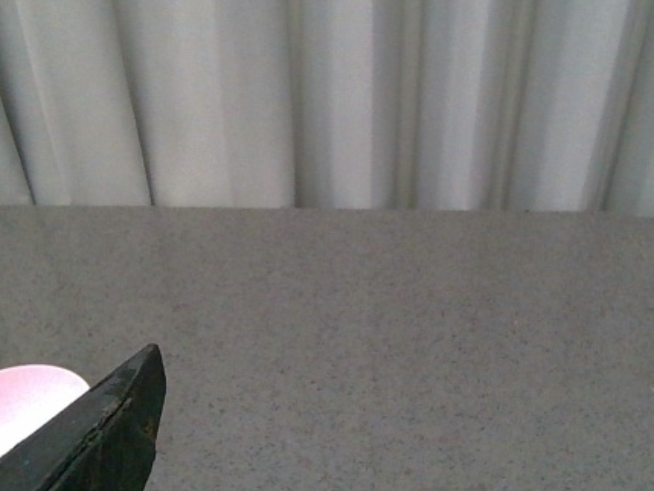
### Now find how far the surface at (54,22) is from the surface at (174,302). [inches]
12.2 inches.

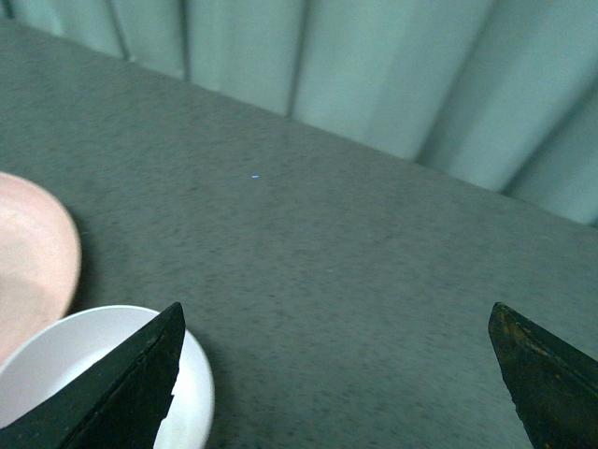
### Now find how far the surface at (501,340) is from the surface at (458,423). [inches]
9.0 inches.

